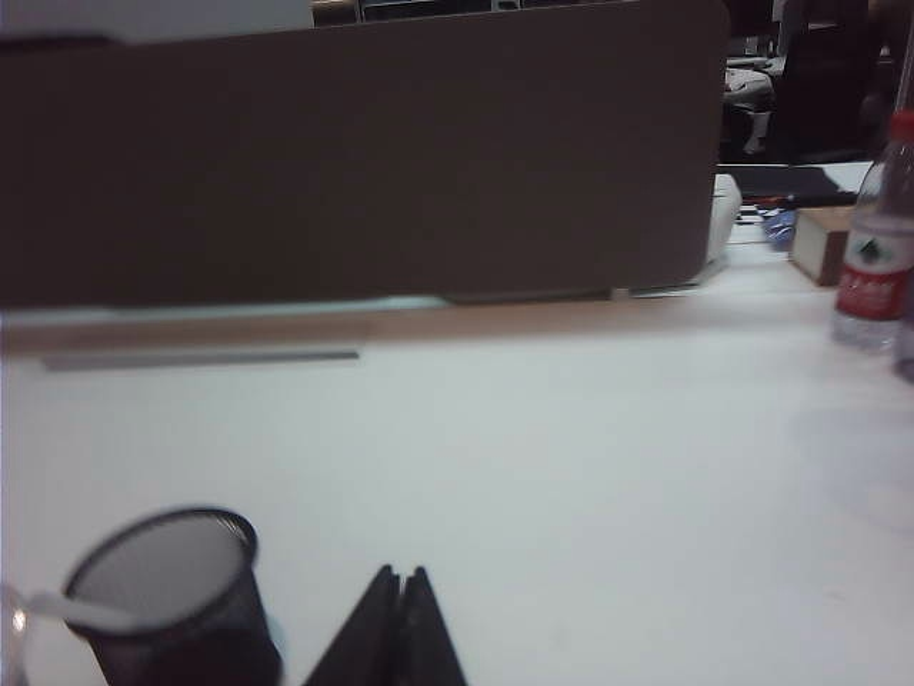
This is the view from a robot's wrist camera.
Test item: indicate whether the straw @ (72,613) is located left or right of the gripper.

left

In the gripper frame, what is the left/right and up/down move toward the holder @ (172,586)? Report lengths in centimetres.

left: 14.6 cm, then down: 20.3 cm

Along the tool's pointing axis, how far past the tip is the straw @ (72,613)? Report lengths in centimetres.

12.8 cm

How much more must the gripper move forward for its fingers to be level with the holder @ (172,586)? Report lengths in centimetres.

15.6 cm

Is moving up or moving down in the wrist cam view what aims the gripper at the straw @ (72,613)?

down

